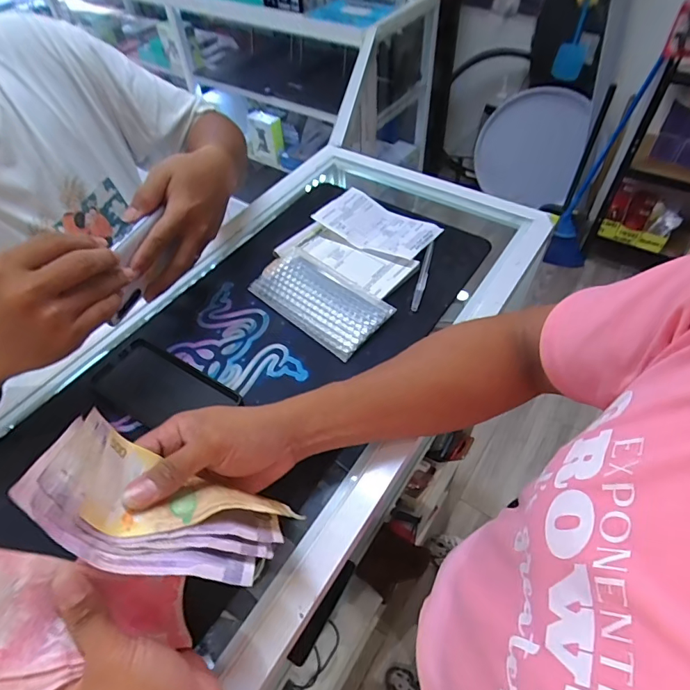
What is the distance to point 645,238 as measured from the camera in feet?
5.910

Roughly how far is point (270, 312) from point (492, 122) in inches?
87.87

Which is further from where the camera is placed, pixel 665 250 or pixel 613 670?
pixel 665 250

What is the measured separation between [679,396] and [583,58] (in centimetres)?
222.3

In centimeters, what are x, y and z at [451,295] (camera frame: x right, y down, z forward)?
(12.8, -5.9, 52.8)

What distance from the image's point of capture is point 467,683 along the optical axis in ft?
0.929

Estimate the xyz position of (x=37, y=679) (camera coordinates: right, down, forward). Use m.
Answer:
(-0.180, 0.196, 0.258)

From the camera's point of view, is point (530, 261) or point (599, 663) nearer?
point (599, 663)

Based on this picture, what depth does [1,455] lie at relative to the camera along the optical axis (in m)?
0.432

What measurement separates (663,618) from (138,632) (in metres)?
0.317

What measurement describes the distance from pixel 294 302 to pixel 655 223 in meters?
1.895

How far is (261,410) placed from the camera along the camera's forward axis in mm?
358

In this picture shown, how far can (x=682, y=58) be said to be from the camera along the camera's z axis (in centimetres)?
144.6

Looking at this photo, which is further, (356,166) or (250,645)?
(356,166)

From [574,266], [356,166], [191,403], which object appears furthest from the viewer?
[574,266]

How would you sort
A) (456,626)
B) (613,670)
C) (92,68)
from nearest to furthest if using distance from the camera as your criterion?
(613,670) → (456,626) → (92,68)

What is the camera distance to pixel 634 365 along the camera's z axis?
292mm

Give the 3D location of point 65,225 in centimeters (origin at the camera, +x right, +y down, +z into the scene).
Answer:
(-33.4, -14.3, 52.8)

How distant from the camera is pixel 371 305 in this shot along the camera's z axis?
513mm

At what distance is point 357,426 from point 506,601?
164mm

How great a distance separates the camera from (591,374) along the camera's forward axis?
1.050ft

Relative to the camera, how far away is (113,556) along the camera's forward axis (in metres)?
0.269

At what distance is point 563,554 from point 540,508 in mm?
38
